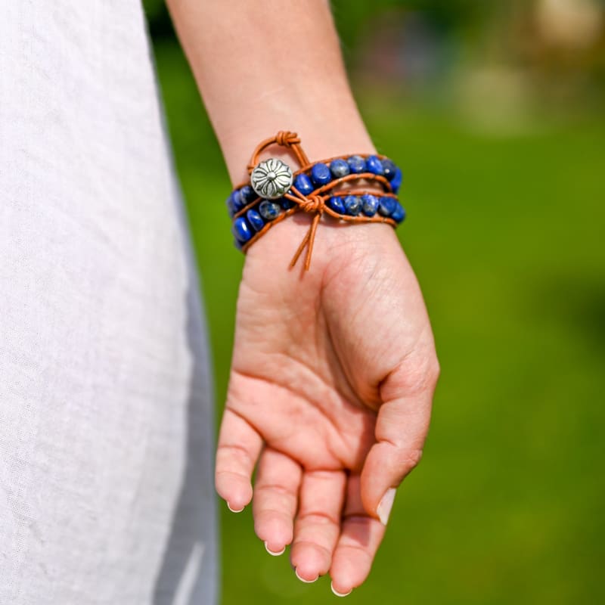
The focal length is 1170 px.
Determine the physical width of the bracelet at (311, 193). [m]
0.062
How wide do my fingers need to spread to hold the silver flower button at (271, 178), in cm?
1.5
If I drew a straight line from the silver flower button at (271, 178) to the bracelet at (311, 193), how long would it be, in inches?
0.6
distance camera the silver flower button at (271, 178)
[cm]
40.9
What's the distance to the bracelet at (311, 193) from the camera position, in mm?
413
